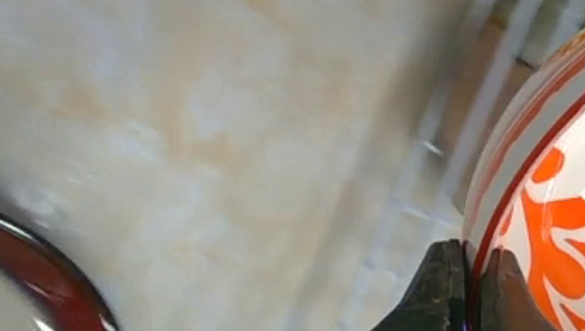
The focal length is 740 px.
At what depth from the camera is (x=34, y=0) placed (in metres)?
0.243

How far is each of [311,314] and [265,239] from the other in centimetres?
5.1

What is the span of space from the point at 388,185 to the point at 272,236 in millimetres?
63

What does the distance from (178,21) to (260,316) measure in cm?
13.2

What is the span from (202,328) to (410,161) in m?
0.119

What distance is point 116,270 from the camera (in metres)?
0.285

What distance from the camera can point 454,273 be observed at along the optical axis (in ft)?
0.396

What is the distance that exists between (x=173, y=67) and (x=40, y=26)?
0.144 feet

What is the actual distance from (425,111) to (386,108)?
2.5cm

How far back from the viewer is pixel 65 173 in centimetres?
26.4

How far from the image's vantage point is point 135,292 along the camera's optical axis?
0.960ft

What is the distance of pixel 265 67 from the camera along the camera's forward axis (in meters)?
0.292

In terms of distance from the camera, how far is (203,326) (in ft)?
1.032

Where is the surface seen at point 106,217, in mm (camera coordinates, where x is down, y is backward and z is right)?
(18, -277, -62)

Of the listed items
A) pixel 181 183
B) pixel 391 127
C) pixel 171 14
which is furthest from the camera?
pixel 391 127

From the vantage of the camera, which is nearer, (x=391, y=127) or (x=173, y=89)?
(x=173, y=89)

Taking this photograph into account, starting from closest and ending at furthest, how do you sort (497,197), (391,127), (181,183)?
(497,197) < (181,183) < (391,127)

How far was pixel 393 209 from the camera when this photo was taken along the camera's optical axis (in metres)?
0.355

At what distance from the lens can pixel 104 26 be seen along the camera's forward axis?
25.6 cm

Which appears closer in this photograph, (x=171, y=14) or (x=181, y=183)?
(x=171, y=14)

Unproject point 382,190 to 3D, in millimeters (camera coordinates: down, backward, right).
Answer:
(12, -347, 43)

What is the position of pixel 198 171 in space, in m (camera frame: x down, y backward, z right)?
(0.002, -0.291, -0.033)

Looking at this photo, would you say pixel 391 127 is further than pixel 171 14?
Yes
